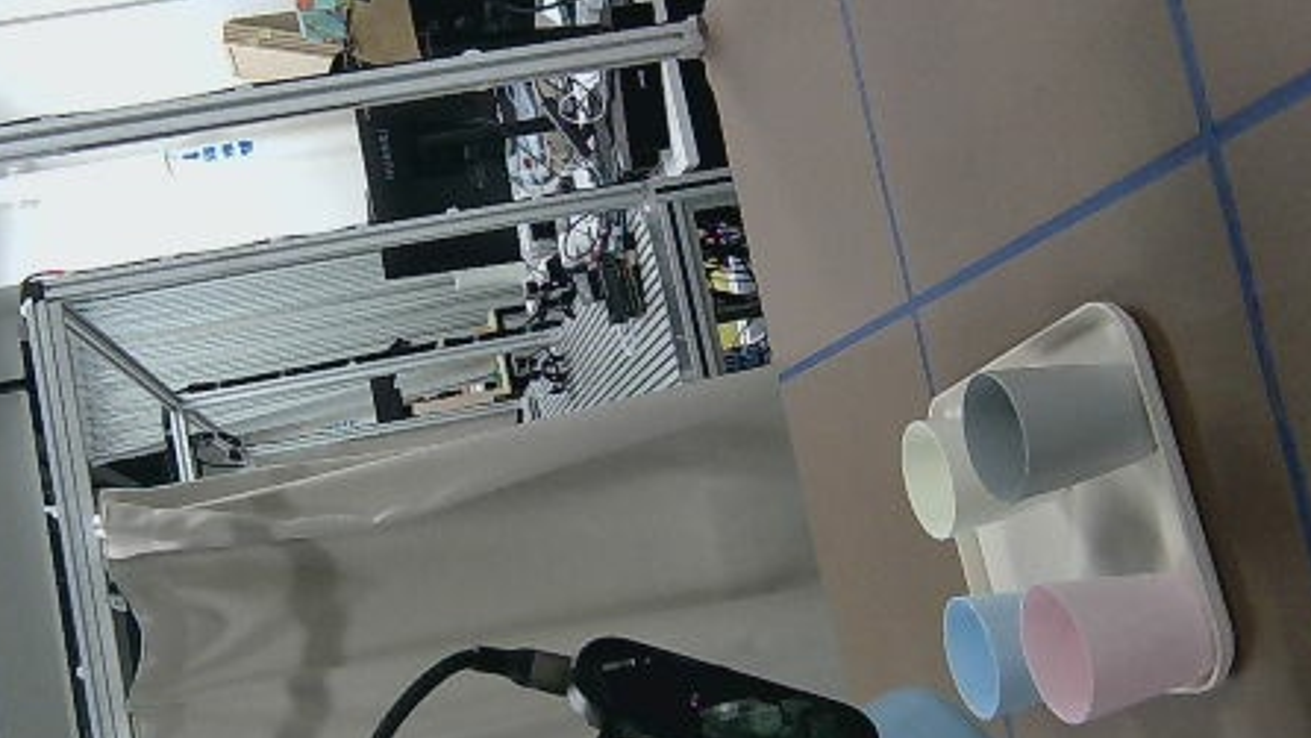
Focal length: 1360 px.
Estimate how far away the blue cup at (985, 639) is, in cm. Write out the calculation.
Physical size ≈ 7.2 cm
Edge pixels: (979, 597), (998, 716)
Size in pixels = √((998 - 979)² + (716 - 597)²) = 121 px
Distance from the camera = focal length × physical size / size in pixels = 1360 × 7.2 / 121 = 80.9 cm
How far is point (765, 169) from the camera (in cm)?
134.9
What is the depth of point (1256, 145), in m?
0.623
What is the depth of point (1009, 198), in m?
0.865
